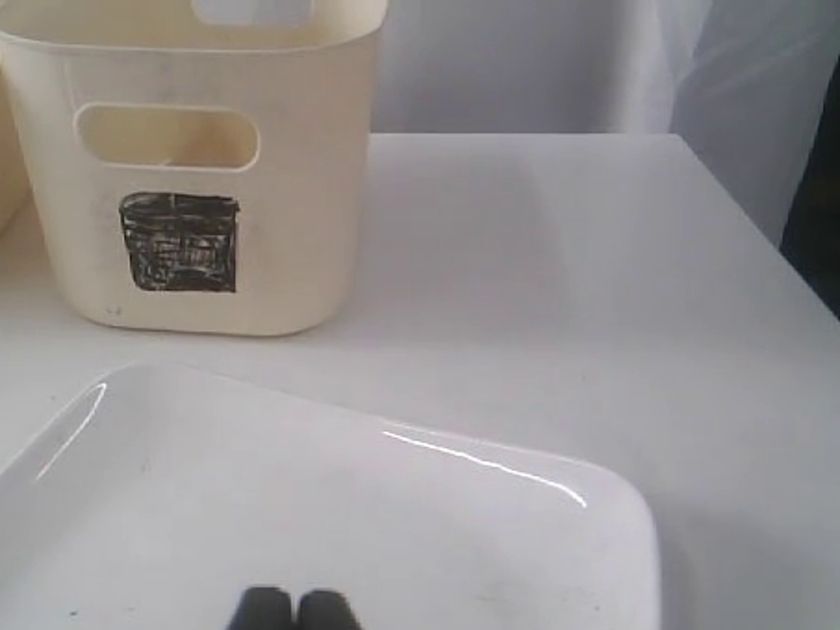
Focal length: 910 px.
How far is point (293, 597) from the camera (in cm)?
32.8
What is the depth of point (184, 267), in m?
0.442
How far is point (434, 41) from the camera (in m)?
0.732
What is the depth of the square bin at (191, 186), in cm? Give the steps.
True size: about 15.4 cm
Edges: (28, 167), (364, 167)
Size in pixels = 364 - 28 = 336 px
Distance = focal length * true size / size in pixels = 910 * 15.4 / 336 = 41.7 cm
